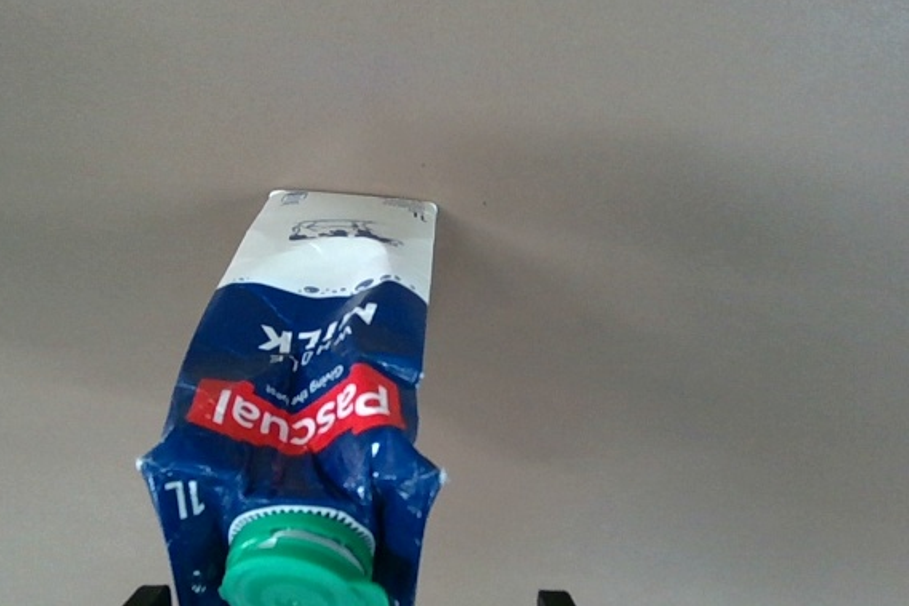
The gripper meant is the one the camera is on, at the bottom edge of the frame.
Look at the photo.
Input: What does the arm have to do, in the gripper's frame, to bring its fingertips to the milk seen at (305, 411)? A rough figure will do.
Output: Left: 1 cm, then up: 5 cm, then back: 1 cm.
